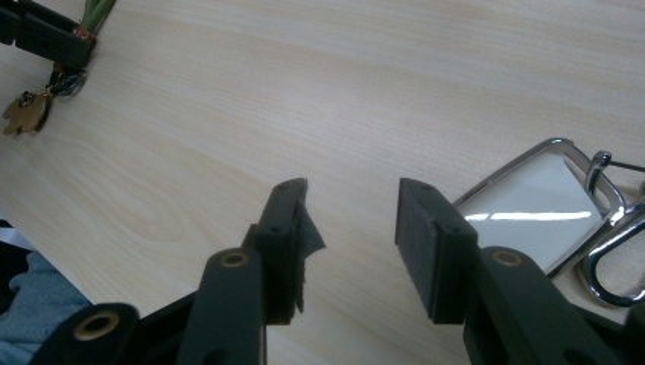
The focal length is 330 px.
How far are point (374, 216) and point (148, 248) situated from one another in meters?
0.14

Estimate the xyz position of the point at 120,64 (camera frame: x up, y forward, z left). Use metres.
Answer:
(0.090, 0.251, 0.153)

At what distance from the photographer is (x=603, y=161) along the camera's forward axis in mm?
125

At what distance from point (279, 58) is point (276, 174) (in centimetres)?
7.3

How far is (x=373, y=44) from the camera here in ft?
0.59

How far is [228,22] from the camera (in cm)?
22.3

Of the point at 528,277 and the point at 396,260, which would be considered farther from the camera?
the point at 396,260

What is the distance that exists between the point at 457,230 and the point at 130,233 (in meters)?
0.20

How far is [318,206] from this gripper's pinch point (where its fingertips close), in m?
0.06

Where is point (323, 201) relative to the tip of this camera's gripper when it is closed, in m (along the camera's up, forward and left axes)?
(-0.003, 0.054, 0.008)

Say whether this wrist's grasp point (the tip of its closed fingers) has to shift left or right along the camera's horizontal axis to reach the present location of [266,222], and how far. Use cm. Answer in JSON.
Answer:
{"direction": "left", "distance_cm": 2.2}

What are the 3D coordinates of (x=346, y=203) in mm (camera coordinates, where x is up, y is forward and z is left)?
(-10, 162, -12)

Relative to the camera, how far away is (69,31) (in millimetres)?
256

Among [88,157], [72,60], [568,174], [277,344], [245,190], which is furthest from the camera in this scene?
[72,60]

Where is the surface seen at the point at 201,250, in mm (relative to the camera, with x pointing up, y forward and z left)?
(-38, 183, 67)

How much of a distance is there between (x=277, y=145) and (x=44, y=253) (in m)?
0.18

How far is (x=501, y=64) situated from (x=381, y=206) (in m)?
0.09

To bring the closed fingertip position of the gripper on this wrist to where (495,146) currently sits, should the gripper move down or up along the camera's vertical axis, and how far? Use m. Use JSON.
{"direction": "up", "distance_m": 0.022}

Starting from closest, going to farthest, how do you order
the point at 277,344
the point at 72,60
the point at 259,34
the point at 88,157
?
1. the point at 277,344
2. the point at 259,34
3. the point at 88,157
4. the point at 72,60

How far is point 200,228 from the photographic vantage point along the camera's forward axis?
18.7cm

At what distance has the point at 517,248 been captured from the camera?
132mm

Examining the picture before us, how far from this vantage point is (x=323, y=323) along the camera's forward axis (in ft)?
0.49

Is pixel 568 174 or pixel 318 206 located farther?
pixel 318 206

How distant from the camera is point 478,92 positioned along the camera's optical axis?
0.505 ft

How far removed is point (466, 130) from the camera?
15.2cm

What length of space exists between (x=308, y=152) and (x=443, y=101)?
72 mm

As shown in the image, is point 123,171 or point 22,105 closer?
point 123,171
